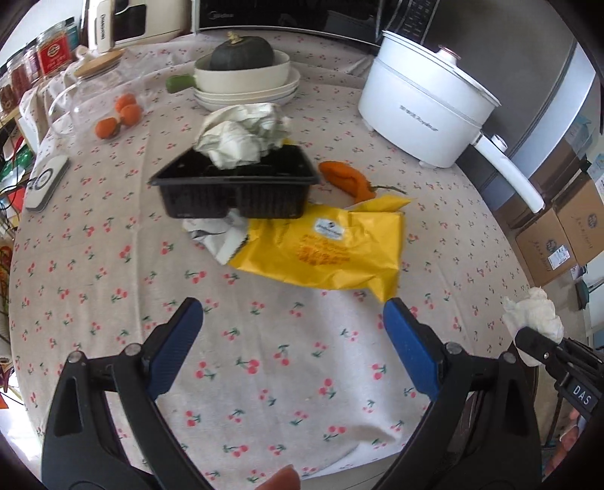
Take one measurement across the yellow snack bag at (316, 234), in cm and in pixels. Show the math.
Physical span ≈ 11.6 cm
Edges: (248, 221), (402, 251)
Span in the image = √((402 − 248)² + (251 − 221)²) = 157 px
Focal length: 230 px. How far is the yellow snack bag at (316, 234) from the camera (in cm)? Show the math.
Depth = focal length × physical span / span in the image = 230 × 11.6 / 157 = 17.0 cm
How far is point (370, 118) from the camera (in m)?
0.33
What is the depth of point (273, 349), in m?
0.17
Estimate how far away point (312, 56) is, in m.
0.36
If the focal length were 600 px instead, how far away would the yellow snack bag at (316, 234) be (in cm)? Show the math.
Depth = focal length × physical span / span in the image = 600 × 11.6 / 157 = 44.3 cm
